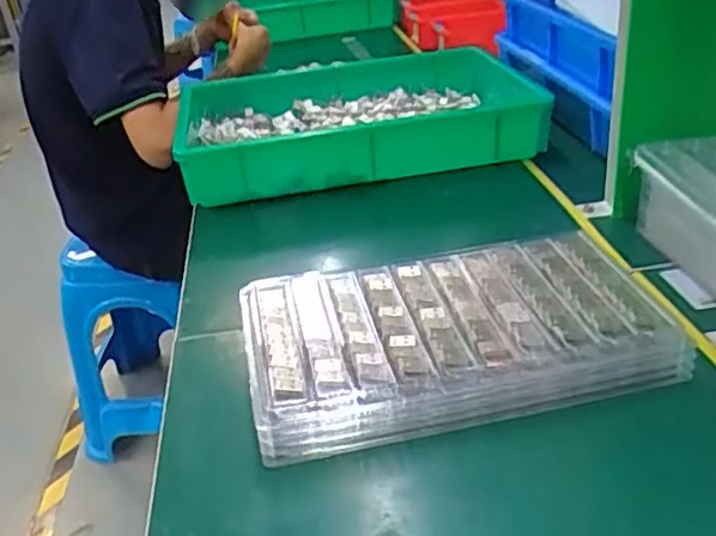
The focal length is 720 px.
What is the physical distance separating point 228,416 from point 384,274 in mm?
165

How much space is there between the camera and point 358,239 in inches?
32.00

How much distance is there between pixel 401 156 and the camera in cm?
107.6

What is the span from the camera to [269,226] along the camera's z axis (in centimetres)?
82.3

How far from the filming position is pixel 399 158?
1084mm

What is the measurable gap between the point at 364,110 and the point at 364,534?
74.3 cm

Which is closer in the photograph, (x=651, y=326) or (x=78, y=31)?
(x=651, y=326)

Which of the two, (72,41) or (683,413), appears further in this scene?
(72,41)

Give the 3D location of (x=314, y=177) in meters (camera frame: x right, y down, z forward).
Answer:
(-0.050, -0.104, 0.827)

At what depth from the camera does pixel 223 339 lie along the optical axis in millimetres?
607

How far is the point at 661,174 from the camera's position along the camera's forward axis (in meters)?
0.606

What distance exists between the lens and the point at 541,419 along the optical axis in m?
0.474

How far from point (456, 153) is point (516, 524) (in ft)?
2.188

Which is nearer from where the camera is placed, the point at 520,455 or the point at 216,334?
the point at 520,455

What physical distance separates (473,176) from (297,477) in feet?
1.549

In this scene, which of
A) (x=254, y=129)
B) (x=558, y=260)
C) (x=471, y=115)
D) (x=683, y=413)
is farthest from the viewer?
(x=254, y=129)

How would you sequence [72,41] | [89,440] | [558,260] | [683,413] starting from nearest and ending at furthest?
[683,413], [558,260], [72,41], [89,440]

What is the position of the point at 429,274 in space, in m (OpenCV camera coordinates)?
(0.057, 0.005, 0.577)

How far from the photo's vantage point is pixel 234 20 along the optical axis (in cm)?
130.4

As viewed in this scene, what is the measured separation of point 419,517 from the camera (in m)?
0.413

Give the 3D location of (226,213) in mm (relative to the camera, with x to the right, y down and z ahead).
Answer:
(-152, -63, 833)

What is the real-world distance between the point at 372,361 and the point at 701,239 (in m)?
0.291

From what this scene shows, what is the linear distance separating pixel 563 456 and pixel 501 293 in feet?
0.495
